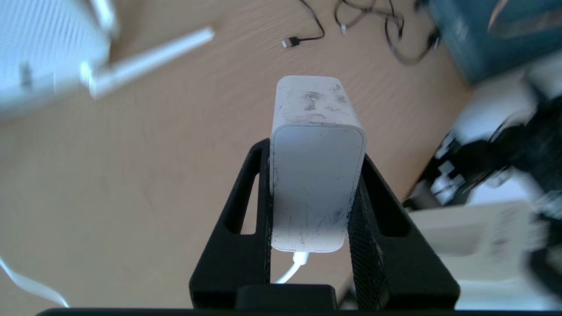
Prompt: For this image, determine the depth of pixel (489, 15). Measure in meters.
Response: 0.675 meters.

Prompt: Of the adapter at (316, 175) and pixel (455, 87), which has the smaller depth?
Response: The adapter at (316, 175).

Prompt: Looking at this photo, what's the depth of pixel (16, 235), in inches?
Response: 11.1 inches.

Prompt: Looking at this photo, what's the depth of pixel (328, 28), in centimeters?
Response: 57.9 centimeters.

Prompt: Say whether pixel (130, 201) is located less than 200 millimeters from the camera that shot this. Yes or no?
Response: No.

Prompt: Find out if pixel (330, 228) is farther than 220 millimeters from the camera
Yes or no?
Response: No.

